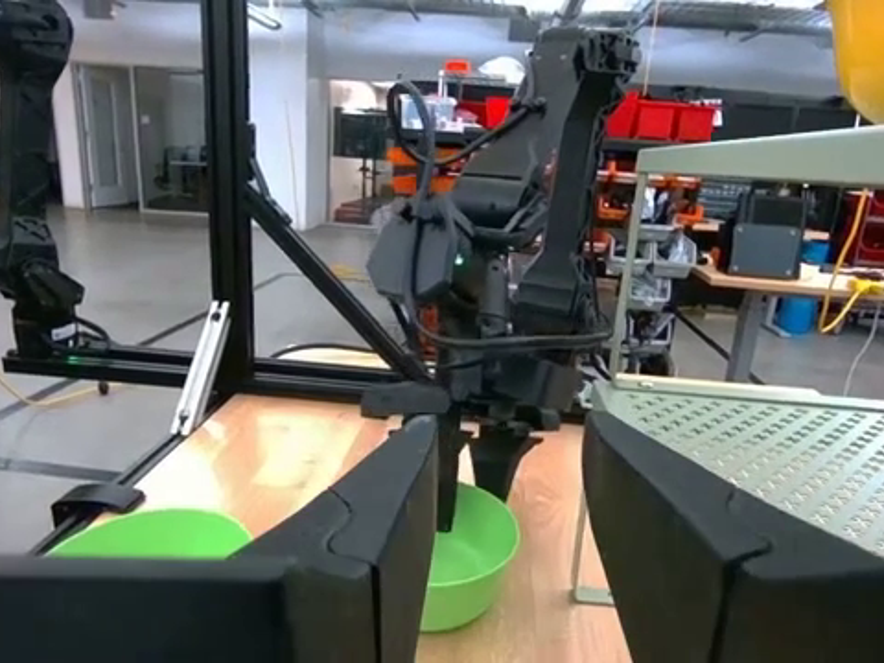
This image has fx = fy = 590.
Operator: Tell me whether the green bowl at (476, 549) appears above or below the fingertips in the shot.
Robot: below
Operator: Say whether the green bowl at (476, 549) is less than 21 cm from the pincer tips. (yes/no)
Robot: no
